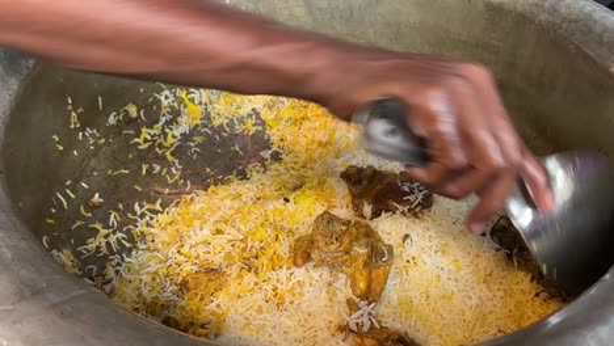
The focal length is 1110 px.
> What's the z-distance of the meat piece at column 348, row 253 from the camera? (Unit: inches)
37.7
